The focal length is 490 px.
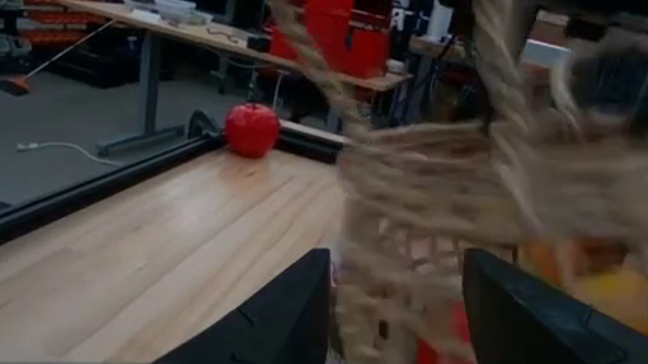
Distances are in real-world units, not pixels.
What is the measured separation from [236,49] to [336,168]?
5.583 ft

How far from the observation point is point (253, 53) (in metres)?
2.292

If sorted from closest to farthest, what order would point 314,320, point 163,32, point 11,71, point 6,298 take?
point 314,320, point 6,298, point 163,32, point 11,71

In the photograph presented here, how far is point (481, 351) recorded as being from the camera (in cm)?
9.2

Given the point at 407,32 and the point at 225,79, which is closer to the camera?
the point at 407,32

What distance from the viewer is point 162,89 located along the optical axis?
386.3cm

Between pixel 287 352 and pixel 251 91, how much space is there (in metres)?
3.767

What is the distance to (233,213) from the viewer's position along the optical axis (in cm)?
55.3

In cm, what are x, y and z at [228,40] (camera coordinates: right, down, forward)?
(-45.6, -68.7, 240.9)

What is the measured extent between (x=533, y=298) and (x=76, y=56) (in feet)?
14.457

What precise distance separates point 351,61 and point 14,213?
1.906 metres

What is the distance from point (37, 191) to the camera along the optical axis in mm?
2260

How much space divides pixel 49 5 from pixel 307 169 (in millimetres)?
4013

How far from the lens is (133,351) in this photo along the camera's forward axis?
13.04 inches

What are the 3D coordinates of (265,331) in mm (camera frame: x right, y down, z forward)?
(-8, 20, 67)

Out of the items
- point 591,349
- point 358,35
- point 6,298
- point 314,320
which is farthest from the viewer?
point 358,35

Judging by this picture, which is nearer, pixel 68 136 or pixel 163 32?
pixel 163 32

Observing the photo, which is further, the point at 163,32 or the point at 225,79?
the point at 225,79

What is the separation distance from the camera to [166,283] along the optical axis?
0.409m

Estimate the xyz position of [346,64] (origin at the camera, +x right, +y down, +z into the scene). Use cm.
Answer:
(10.6, -53.3, 221.9)

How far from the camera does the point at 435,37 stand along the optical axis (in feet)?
7.453

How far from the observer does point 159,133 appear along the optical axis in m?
3.180

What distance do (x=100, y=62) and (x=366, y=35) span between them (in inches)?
100.05
